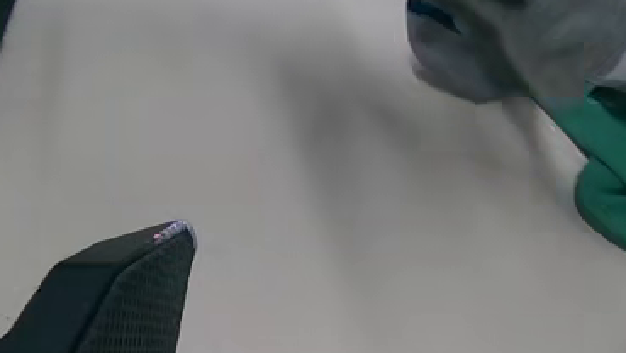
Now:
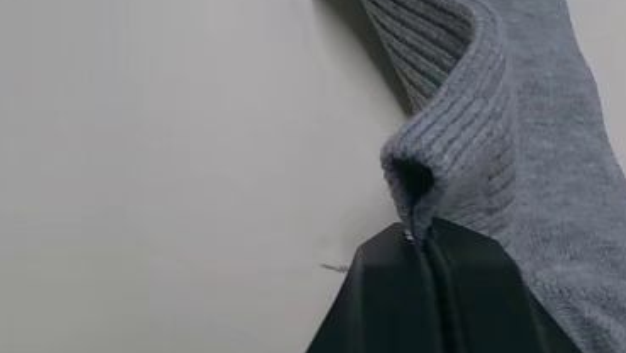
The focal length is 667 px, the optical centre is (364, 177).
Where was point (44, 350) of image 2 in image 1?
out of view
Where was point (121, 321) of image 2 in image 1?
out of view
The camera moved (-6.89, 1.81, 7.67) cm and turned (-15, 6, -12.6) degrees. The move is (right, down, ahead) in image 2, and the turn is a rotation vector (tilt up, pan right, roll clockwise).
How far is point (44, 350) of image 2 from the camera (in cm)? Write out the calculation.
In image 1: out of view, so can't triangulate
Estimated depth ≈ 9.7 cm
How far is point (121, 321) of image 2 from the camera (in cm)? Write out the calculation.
In image 1: out of view, so can't triangulate
Estimated depth ≈ 10.2 cm
